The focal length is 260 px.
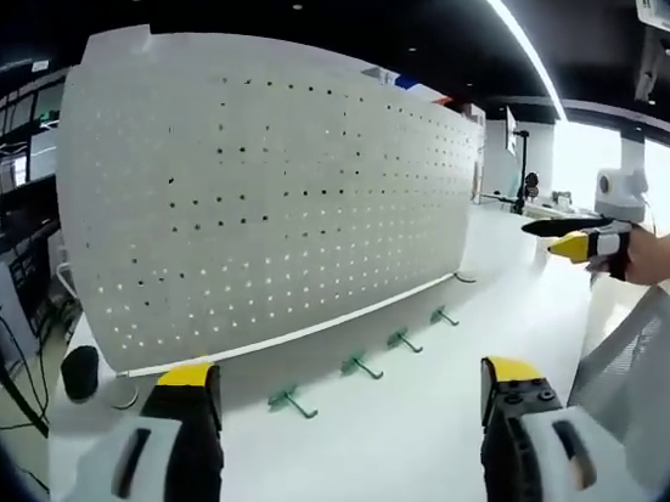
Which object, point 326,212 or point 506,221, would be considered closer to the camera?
point 326,212

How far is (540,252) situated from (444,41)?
312.9 centimetres

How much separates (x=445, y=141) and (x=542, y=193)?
4118mm

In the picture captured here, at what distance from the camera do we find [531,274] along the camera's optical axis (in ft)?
1.892

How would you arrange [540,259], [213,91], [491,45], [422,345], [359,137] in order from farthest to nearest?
[491,45], [540,259], [422,345], [359,137], [213,91]

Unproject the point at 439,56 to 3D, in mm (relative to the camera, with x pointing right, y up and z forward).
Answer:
(1414, 2698, 2589)

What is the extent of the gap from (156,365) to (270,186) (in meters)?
0.272

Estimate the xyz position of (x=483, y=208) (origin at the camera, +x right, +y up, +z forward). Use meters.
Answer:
(1.158, 0.329, 1.756)

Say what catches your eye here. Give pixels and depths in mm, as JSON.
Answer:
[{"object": "white counter", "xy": [370, 446], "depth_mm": 193}]

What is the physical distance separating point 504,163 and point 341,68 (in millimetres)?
5332

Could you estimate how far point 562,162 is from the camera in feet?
11.148

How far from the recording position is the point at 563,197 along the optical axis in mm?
2636

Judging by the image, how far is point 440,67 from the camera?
9.433 feet

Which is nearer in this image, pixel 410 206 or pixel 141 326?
pixel 141 326

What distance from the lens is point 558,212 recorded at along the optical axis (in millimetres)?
2427

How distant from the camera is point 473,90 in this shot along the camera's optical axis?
11.321 ft

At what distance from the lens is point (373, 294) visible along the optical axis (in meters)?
0.428

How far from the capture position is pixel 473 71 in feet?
9.223
